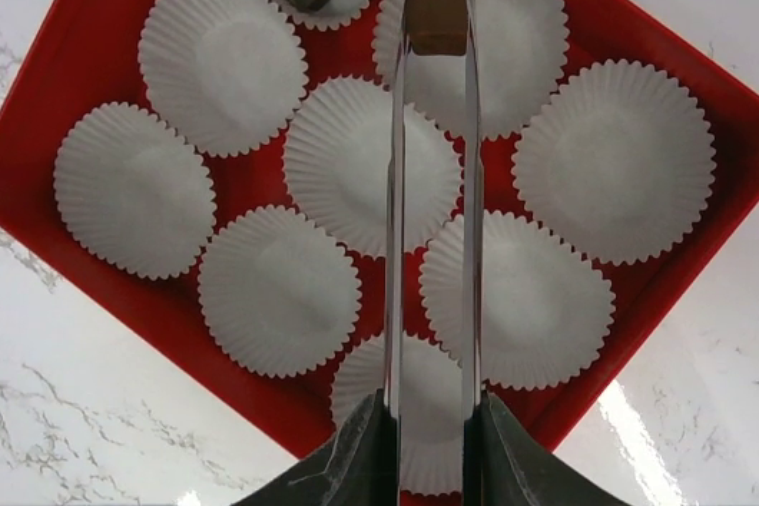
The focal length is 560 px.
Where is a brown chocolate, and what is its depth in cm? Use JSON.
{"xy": [436, 6], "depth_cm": 17.3}
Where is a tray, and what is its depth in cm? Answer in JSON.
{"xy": [79, 66], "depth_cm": 22.8}
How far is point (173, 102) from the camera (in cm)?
24.1
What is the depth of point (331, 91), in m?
0.227
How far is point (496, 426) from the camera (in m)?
0.116
